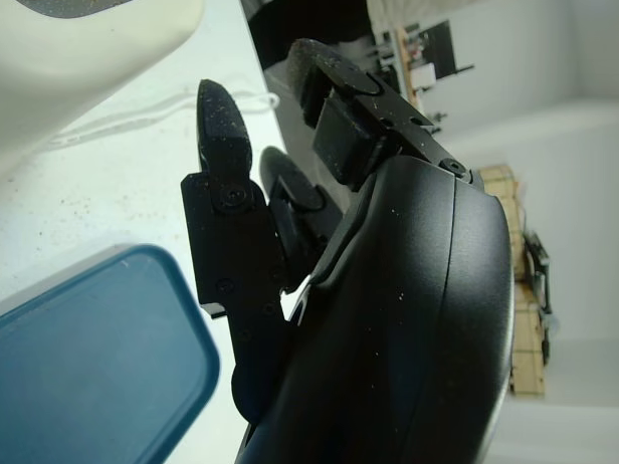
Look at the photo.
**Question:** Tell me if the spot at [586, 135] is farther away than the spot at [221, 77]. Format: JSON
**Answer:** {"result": true}

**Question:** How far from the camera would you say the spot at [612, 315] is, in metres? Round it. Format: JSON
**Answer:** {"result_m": 2.3}

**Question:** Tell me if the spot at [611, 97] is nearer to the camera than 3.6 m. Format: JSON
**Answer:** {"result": true}

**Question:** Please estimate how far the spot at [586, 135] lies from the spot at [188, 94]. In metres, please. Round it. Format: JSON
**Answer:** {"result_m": 2.8}

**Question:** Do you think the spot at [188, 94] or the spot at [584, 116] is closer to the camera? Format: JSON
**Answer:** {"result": "spot at [188, 94]"}

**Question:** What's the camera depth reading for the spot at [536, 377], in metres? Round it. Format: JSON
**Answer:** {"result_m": 2.3}

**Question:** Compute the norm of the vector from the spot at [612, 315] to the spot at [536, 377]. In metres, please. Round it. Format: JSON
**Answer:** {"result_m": 0.7}

